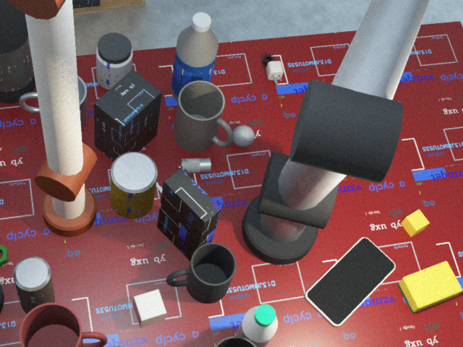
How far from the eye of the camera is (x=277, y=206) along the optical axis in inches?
48.98

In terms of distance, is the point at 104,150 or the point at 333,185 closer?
the point at 333,185

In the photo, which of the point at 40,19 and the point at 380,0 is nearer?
the point at 40,19

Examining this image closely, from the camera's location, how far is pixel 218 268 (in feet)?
4.514

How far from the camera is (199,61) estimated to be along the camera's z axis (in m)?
1.386

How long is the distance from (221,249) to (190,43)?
34.3 centimetres

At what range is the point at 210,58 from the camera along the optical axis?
1.391m

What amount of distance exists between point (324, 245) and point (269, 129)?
0.241 metres

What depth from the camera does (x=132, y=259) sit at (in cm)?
136.6

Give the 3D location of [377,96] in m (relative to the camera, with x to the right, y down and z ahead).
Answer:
(0.168, -0.088, 0.954)

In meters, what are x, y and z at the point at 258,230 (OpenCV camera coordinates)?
(0.045, 0.096, 1.382)

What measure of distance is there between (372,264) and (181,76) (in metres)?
0.459

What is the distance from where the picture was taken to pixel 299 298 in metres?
1.376

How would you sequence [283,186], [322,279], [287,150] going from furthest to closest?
[287,150]
[322,279]
[283,186]

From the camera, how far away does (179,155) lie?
4.805 ft

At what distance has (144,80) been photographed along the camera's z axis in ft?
4.439

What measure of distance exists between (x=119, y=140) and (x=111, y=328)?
30.2cm
